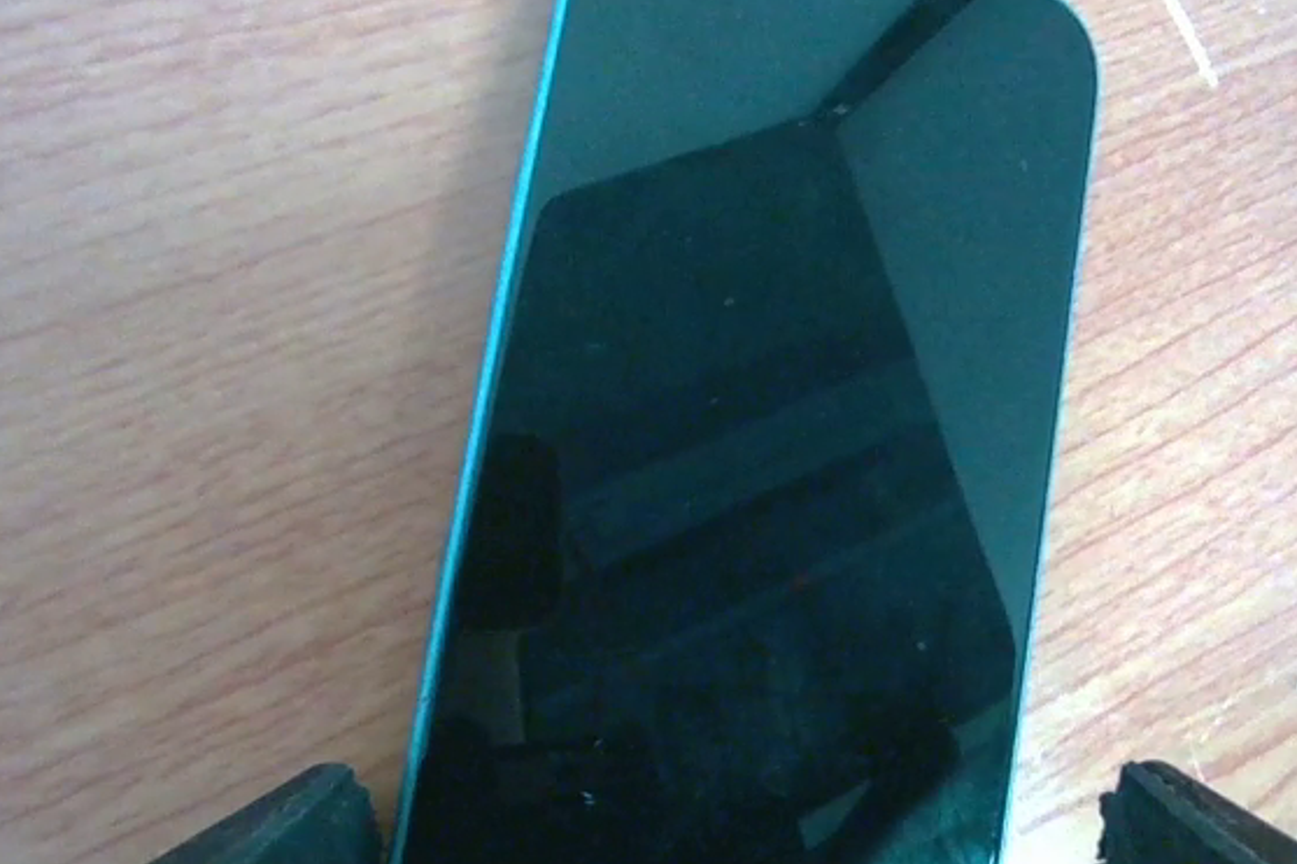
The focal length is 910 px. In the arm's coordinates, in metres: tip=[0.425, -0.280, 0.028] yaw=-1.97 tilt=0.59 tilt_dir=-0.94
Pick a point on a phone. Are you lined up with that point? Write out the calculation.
Phone: pixel (704, 792)
Spot straight below the gripper: (724, 807)
Offset right in the picture ~ -0.003 m
Offset up in the picture ~ 0.002 m
Picture right, in the arm's axes = (cos(yaw), sin(yaw)) = (cos(-1.97), sin(-1.97)) = (-0.389, -0.921)
Picture up, in the arm's axes = (-sin(yaw), cos(yaw)) = (0.921, -0.389)
Move = offset right * picture right + offset up * picture up = -0.003 * (-0.389, -0.921) + 0.002 * (0.921, -0.389) = (0.003, 0.002) m
Target = tip + move = (0.425, -0.280) + (0.003, 0.002) = (0.428, -0.278) m
Distance to move = sqrt(0.003**2 + 0.002**2) = 0.004 m
Lined up (within 0.02 m)? 0.004 < 0.02, so yes
